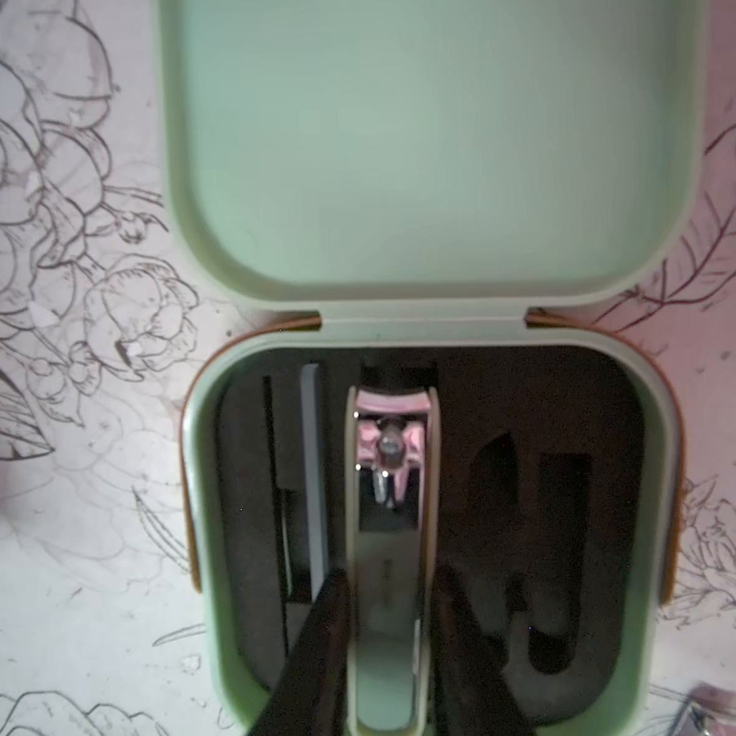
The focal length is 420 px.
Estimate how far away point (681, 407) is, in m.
0.106
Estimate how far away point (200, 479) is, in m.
0.097
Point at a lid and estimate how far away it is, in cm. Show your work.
Pixel: (421, 144)
Opposite edges: (165, 149), (697, 149)
Span in pixels = 697 - 165 = 532 px
Real span ≈ 11.3 cm
Depth = focal length · real span / span in pixels = 420 · 11.3 / 532 = 8.9 cm
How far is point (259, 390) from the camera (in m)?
0.096
